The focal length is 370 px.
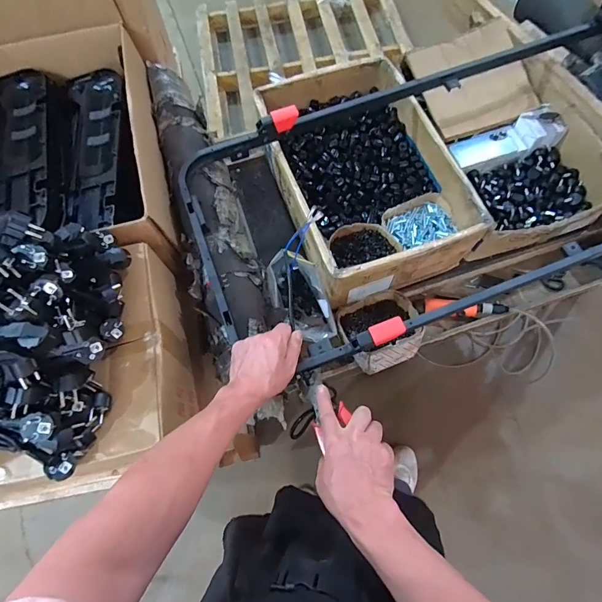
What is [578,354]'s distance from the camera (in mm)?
1400

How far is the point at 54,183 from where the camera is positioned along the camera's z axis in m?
0.73

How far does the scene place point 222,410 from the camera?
48.2 centimetres

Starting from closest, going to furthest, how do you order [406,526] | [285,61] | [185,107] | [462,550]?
1. [406,526]
2. [185,107]
3. [462,550]
4. [285,61]

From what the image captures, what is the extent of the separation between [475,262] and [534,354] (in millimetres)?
841

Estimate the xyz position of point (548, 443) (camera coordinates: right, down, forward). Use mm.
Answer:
(934, 537, 1384)

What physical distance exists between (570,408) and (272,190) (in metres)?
1.34

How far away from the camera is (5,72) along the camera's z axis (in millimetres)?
869

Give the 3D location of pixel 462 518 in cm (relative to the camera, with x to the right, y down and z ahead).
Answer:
(57.9, 78.0, 131.6)

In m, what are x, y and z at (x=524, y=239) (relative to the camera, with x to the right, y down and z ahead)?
(0.498, -0.136, 0.815)

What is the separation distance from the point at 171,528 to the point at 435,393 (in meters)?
1.26

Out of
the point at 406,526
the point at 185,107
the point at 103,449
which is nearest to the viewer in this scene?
the point at 406,526

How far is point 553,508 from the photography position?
52.14 inches

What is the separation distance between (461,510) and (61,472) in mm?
1325

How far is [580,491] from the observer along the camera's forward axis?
1.27m

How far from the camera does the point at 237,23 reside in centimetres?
204.8

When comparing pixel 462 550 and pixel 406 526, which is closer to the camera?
pixel 406 526

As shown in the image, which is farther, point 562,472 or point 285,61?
point 285,61

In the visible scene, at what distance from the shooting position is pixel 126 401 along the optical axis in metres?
0.56

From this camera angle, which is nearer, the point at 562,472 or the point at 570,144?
the point at 570,144

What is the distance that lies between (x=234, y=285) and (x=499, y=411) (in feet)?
4.00

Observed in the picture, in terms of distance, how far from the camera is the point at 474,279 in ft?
3.03

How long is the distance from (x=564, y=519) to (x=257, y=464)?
1.10 m
